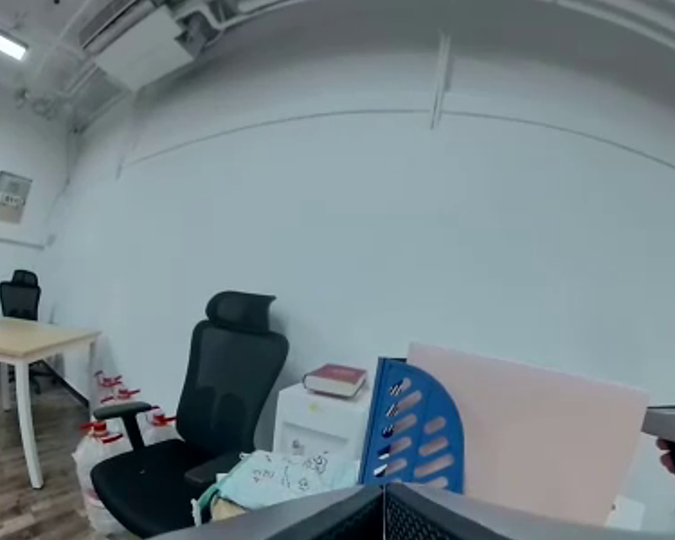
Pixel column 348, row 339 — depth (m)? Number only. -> 1.132
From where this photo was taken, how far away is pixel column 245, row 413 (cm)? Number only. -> 97.8
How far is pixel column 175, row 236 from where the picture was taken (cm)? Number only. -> 172.3
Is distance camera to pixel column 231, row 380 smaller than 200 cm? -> yes
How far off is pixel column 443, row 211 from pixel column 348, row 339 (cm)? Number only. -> 67.6
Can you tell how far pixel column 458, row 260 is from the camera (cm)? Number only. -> 103.7
